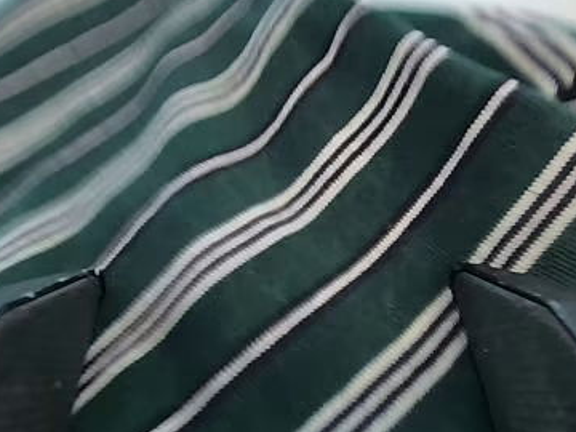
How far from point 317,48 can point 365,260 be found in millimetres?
62

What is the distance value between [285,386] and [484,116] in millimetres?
70

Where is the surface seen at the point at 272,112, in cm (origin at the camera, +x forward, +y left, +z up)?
(12.8, 0.4, 2.6)

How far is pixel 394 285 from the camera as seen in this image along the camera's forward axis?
0.321ft

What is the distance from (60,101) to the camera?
0.496ft

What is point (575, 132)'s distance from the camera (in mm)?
103

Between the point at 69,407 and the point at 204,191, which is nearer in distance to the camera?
the point at 69,407

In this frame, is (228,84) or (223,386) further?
(228,84)

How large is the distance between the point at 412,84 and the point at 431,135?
14 millimetres

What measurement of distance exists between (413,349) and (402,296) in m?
0.011

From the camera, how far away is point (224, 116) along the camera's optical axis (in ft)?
0.429

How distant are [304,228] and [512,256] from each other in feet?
0.137

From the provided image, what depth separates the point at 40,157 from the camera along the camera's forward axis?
0.451 ft

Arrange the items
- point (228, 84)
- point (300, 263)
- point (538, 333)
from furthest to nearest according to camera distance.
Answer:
point (228, 84), point (300, 263), point (538, 333)

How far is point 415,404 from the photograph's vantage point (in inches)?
3.31

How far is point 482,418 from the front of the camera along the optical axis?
8.1 centimetres

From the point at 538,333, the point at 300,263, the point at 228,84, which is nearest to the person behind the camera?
the point at 538,333

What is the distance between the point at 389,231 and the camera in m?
0.105

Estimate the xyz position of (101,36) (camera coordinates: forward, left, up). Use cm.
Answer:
(16.7, 6.2, 5.9)

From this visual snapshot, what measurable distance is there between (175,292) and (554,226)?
7.6 centimetres

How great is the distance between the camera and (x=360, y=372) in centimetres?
8.8

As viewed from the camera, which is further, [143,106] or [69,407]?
[143,106]

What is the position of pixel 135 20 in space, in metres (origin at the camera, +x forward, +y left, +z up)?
(0.170, 0.052, 0.065)
